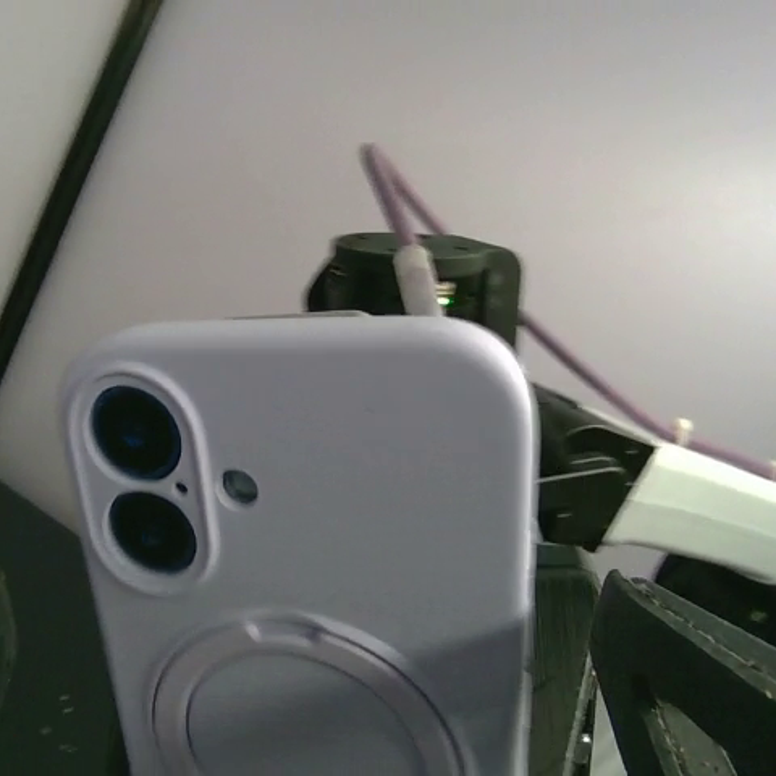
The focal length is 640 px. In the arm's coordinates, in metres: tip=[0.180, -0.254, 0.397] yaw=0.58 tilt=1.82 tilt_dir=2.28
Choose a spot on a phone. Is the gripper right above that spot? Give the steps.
Phone: pixel (306, 489)
Going straight down, the gripper lands at: (303, 611)
Offset right in the image ≈ -0.008 m
Offset up in the image ≈ -0.001 m
Image right, in the arm's axes = (cos(yaw), sin(yaw)) = (cos(0.58), sin(0.58)) = (0.836, 0.548)
Image up, in the arm's axes = (-sin(yaw), cos(yaw)) = (-0.548, 0.836)
Move = offset right × image right + offset up × image up = -0.008 × (0.836, 0.548) + (-0.001) × (-0.548, 0.836) = (-0.006, -0.005) m
New position = tip + move = (0.180, -0.254) + (-0.006, -0.005) = (0.174, -0.259) m
Length of the move = √((-0.006)² + (-0.005)²) = 0.008 m
Lined up (within 0.02 m)? 0.008 < 0.02, so yes
